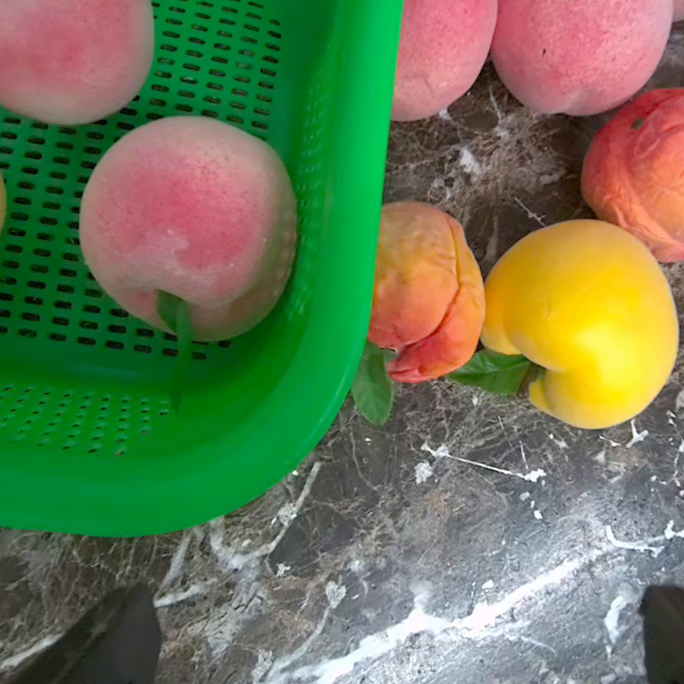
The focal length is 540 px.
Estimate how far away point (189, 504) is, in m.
0.15
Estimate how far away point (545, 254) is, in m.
0.22
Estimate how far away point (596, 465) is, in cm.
27.1
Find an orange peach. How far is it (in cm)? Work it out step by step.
Location: (430, 305)
Edge pixels: (420, 381), (438, 210)
Apparent span = sqrt((438 - 420)^2 + (381 - 210)^2) = 172 px
True span: about 6.7 cm
Distance from the camera = focal length * true span / apparent span = 540 * 6.7 / 172 = 21.0 cm
